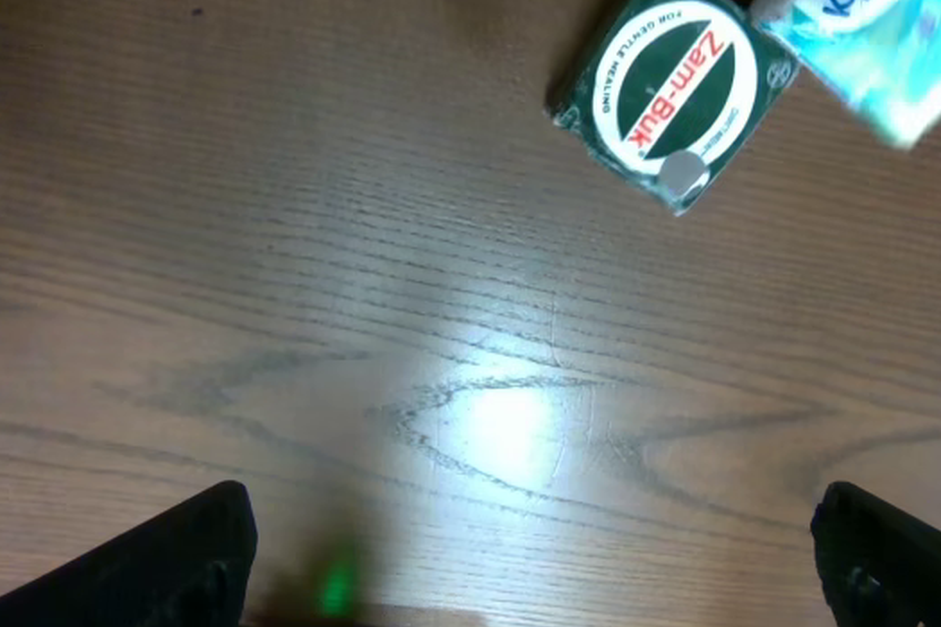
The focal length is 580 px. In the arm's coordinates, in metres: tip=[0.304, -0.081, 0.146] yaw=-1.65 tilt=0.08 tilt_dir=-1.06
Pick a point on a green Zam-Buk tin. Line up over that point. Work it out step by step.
Green Zam-Buk tin: pixel (678, 83)
Going straight down, the gripper lands at: (504, 238)
Gap right in the image ≈ 0.057 m
Gap up in the image ≈ 0.062 m
Image right, in the arm's axes = (cos(yaw), sin(yaw)) = (cos(-1.65), sin(-1.65)) = (-0.079, -0.997)
Image up, in the arm's axes = (-sin(yaw), cos(yaw)) = (0.997, -0.079)
Move = gap right * image right + gap up * image up = 0.057 * (-0.079, -0.997) + 0.062 * (0.997, -0.079) = (0.057, -0.062) m
Goal = tip + move = (0.304, -0.081) + (0.057, -0.062) = (0.361, -0.143) m
Length of the move = sqrt(0.057^2 + (-0.062)^2) = 0.084 m
Lined up to begin with (within 0.02 m)? 0.084 >= 0.02, so no
